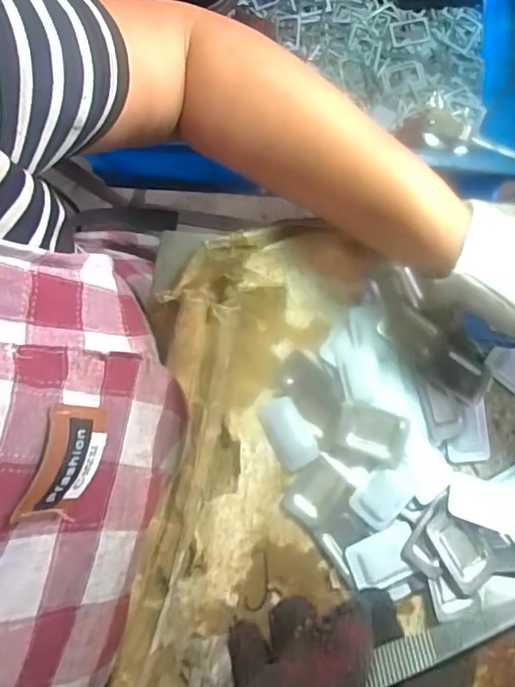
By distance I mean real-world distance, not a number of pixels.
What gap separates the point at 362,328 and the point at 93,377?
0.493 ft

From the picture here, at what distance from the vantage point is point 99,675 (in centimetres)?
30.3

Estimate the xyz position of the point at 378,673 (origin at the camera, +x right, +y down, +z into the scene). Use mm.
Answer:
(54, 128, 251)

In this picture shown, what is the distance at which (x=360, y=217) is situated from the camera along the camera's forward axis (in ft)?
0.896

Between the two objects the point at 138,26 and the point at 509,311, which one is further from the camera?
the point at 138,26

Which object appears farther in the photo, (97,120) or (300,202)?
(300,202)

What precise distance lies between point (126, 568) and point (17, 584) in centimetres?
5.7

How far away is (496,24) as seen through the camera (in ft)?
1.683

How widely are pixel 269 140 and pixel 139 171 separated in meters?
0.363

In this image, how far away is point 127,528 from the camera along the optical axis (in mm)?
292

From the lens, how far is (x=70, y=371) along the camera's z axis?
25.0cm

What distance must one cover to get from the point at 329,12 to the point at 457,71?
0.178 m

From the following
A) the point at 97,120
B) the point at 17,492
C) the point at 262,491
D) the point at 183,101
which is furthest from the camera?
the point at 262,491

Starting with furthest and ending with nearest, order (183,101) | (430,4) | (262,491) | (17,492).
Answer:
(430,4), (262,491), (183,101), (17,492)

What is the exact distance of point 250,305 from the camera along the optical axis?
0.351 m

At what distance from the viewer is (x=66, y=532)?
262 millimetres

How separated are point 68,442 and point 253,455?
0.136 m

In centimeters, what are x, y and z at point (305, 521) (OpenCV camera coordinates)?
(3.3, 9.6, 34.2)

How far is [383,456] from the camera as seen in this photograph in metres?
0.318

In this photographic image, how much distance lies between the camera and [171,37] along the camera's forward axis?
0.899 ft

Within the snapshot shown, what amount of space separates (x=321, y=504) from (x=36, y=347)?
188 mm

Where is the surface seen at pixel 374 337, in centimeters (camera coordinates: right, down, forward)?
(7.4, -0.7, 31.9)

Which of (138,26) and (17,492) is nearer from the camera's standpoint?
(17,492)
